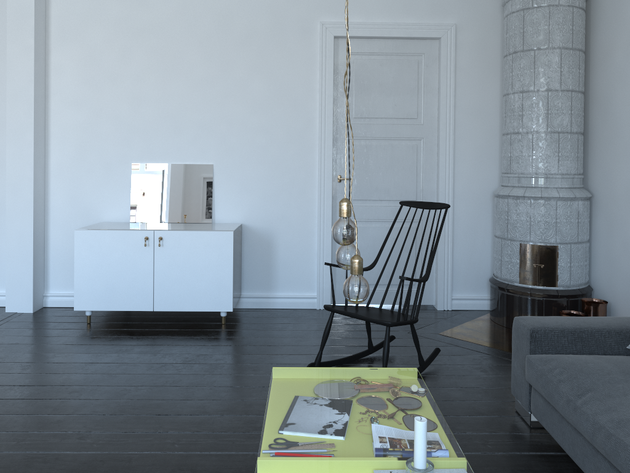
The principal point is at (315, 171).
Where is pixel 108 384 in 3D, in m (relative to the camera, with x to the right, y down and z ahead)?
(-1.16, 1.19, 3.03)

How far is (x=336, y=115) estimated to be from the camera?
4733mm

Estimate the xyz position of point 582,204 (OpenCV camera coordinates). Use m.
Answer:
(2.01, 0.24, 4.07)

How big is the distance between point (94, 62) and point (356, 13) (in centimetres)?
229

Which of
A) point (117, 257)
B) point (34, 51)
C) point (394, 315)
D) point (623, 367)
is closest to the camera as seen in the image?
point (623, 367)

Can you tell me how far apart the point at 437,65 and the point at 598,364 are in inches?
118

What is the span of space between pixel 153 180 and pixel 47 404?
2177mm

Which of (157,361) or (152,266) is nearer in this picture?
(157,361)

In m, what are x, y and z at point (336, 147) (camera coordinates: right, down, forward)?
(0.19, -0.21, 4.73)

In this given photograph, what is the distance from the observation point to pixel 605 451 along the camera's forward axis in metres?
1.85

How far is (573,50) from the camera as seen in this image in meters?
4.08

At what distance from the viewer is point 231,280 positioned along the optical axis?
412cm

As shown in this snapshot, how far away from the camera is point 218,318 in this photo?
14.3ft

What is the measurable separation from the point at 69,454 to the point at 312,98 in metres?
3.16

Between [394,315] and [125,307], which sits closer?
[394,315]

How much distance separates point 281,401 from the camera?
29.0ft

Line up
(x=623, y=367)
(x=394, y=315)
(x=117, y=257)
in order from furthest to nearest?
(x=117, y=257), (x=394, y=315), (x=623, y=367)

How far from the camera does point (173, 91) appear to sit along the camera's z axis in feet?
15.3

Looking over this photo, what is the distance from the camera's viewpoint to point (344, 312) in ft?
10.3

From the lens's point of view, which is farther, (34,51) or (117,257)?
(34,51)

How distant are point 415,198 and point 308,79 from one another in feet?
4.56

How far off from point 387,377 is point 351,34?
7137 millimetres

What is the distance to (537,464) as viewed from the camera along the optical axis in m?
2.27
